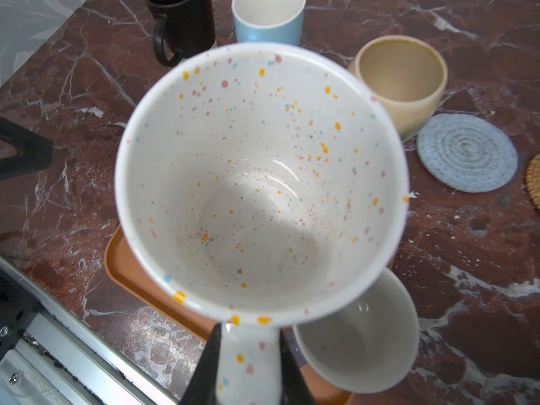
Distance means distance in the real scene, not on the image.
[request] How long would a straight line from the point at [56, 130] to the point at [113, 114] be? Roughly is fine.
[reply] Roughly 4 inches.
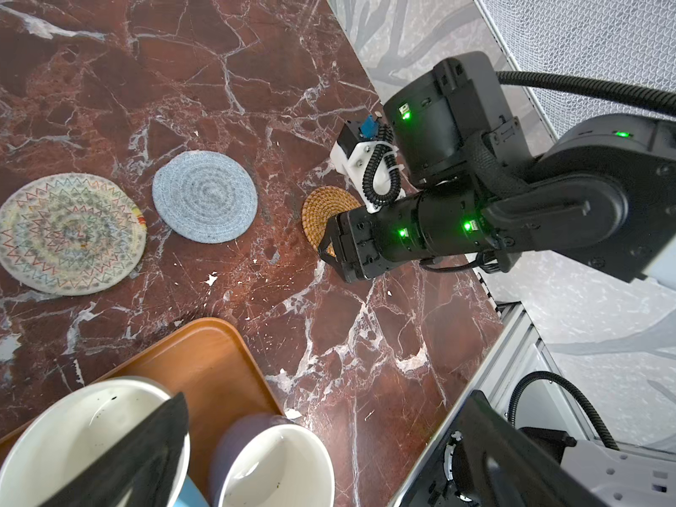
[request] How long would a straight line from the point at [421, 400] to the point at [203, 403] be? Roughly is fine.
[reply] Roughly 11 inches.
